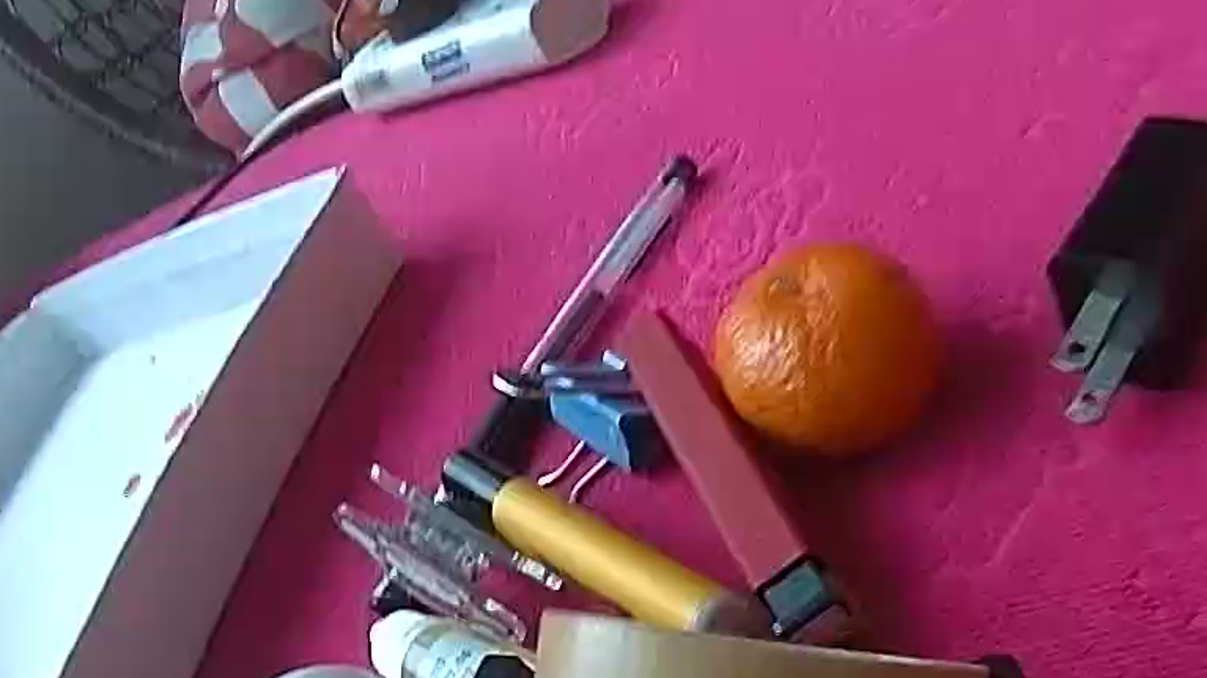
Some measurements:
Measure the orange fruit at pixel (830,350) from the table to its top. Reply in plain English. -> Its top is 29mm up.
